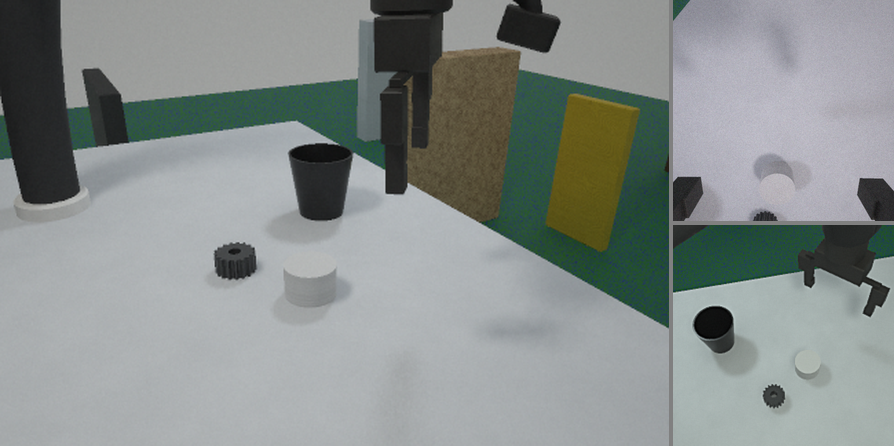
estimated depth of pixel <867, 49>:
0.230 metres.
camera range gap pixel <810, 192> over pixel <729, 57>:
0.053 metres.
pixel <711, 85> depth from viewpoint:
0.236 metres.
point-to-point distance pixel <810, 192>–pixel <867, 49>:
0.236 metres.
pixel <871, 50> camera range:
0.231 metres.
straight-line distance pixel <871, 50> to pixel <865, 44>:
0.012 metres.
